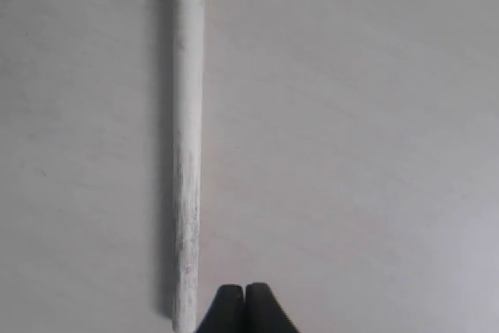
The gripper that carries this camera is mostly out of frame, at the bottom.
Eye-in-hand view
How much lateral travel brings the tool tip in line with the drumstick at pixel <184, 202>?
left 1.1 inches
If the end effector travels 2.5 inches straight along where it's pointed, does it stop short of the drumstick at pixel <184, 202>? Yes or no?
yes
